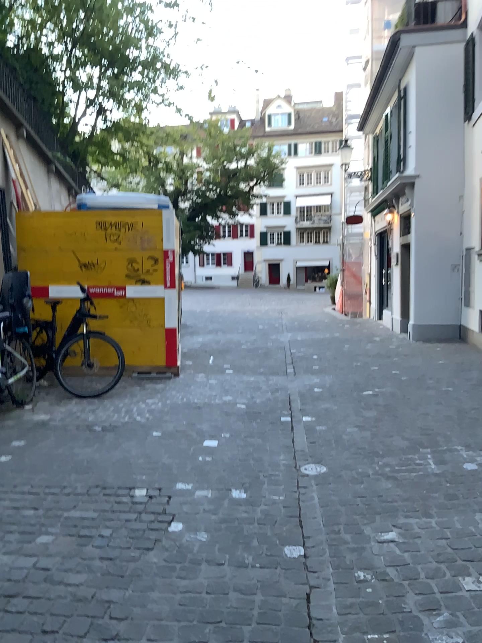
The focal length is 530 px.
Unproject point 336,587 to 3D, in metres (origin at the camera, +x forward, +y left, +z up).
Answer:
(2.19, -0.40, -1.12)

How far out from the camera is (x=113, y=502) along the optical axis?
2947 mm

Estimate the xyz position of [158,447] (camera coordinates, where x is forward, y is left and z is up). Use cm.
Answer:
(385, 59, -96)

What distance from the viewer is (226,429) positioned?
4.28m

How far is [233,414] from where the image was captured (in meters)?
4.69

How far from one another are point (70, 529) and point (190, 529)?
0.59 metres

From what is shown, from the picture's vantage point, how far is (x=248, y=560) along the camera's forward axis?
2387 millimetres

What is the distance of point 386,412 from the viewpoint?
4.59 metres

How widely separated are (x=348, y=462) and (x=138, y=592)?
179cm

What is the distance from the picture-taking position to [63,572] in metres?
2.27

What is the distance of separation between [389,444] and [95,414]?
8.14 feet

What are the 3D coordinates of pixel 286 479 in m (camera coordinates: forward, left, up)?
(3.28, -0.28, -1.02)

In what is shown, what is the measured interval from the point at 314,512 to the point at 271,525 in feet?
0.88

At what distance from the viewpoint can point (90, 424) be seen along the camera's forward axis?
14.3ft

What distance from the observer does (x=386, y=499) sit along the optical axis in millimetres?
2934

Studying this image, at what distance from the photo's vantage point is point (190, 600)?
210cm
